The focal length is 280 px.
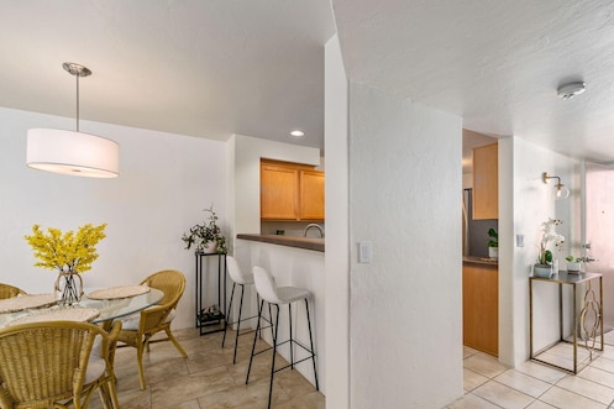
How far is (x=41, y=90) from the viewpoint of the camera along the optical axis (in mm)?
2590

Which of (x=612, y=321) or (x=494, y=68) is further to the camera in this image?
(x=612, y=321)

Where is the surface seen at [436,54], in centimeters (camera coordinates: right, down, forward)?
(63, -71, 138)

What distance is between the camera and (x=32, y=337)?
1392 millimetres

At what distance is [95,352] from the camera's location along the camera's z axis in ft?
7.96

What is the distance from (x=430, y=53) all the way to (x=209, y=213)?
3235 millimetres

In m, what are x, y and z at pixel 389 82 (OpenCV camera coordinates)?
(0.48, -0.68, 1.63)

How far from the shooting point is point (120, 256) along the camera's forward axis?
11.0 feet

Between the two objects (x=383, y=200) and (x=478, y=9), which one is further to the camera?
(x=383, y=200)

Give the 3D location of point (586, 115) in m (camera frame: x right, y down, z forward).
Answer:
(2.07, -0.65, 2.01)

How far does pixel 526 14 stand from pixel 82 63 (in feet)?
8.47

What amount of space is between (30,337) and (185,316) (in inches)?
93.9

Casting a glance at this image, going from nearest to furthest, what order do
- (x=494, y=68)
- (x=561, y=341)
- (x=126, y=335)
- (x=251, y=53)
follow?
(x=494, y=68) < (x=251, y=53) < (x=126, y=335) < (x=561, y=341)

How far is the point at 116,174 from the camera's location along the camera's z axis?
90.3 inches

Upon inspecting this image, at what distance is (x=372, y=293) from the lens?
1.60 meters

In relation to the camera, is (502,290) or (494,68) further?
(502,290)

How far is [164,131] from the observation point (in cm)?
365

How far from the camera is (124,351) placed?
3000mm

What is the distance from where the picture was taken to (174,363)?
2.67 meters

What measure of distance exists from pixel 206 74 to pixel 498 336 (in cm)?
346

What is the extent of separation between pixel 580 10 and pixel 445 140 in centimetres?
102

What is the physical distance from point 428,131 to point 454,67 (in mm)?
504

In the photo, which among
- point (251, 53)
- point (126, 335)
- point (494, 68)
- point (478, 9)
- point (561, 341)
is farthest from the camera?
point (561, 341)
